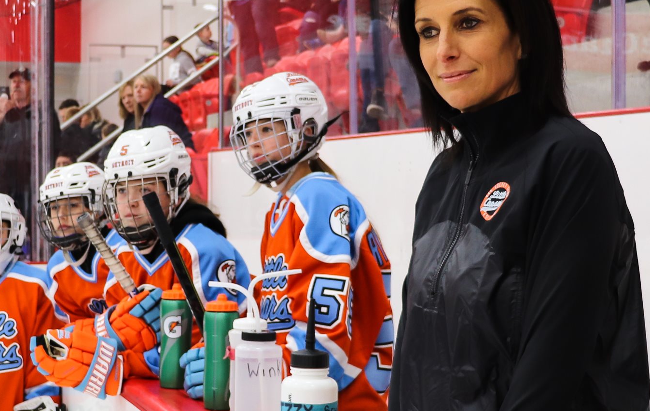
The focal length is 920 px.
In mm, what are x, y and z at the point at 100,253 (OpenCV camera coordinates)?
(-529, 114, 2149)

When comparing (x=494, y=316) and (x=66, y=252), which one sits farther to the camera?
(x=66, y=252)

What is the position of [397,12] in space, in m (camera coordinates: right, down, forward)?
(0.08, -0.21, 1.01)

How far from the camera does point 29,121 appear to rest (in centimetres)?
453

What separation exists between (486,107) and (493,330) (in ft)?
0.71

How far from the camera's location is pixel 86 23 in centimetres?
477

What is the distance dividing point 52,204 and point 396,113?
4.03ft

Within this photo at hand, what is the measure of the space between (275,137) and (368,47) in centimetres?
178

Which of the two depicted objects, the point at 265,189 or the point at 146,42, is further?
the point at 146,42

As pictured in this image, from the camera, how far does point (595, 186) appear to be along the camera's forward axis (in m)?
0.78

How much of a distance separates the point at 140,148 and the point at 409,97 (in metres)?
1.31

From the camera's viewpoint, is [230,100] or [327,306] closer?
[327,306]

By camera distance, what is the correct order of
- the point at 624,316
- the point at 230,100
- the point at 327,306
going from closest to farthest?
the point at 624,316
the point at 327,306
the point at 230,100

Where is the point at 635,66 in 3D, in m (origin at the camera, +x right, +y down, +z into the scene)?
(0.73, -0.33, 2.22)

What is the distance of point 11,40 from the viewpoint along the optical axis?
456cm

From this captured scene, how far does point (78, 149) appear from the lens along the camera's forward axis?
4.62 meters

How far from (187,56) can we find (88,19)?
3.67ft

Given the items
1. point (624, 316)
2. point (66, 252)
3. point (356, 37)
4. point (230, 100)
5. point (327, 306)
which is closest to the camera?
point (624, 316)

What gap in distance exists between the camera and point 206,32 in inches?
235

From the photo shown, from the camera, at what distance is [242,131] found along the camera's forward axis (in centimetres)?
177

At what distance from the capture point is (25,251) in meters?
4.22

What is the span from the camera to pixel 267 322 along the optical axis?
147 centimetres

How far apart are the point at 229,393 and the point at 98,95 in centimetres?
364
